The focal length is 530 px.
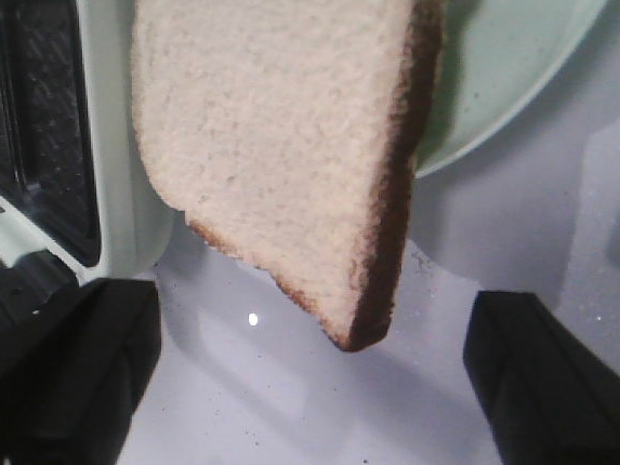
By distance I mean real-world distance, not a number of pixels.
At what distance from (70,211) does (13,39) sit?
99mm

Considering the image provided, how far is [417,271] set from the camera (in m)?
0.183

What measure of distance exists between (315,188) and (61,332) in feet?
0.257

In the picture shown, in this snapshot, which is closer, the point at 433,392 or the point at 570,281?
the point at 570,281

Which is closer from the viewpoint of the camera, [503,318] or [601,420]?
[601,420]

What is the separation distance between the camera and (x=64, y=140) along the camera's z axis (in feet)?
0.860

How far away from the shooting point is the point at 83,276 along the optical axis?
25.7 cm

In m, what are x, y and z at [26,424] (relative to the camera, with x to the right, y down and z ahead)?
(-0.036, 0.024, 0.070)

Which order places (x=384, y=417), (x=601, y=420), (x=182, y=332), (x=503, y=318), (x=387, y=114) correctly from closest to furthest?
(x=601, y=420) → (x=503, y=318) → (x=387, y=114) → (x=384, y=417) → (x=182, y=332)

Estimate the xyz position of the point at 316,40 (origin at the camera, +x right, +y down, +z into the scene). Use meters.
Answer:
(0.002, -0.051, 0.140)

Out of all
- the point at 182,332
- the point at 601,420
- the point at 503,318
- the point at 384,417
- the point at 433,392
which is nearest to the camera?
the point at 601,420

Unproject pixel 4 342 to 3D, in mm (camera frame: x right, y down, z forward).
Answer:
(-46, 16, 83)

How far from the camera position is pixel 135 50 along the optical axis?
0.210 meters

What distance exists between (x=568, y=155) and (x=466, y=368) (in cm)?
6.4

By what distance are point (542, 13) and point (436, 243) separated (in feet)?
0.246

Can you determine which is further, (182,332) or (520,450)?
(182,332)

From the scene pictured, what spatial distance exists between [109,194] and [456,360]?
0.153m

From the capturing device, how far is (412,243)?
0.181 metres

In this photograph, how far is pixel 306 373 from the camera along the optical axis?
0.798 feet

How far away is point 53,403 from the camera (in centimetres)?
7.4

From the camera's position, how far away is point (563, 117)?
13.5cm

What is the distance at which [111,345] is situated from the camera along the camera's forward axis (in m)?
0.087

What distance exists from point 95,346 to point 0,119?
30.5 centimetres
